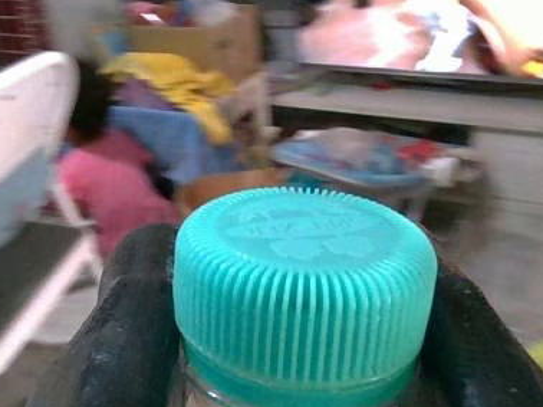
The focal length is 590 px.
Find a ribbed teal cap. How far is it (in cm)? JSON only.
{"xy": [303, 292], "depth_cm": 6.1}
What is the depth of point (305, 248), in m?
0.07
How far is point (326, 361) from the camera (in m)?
0.06
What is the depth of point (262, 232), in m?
0.07
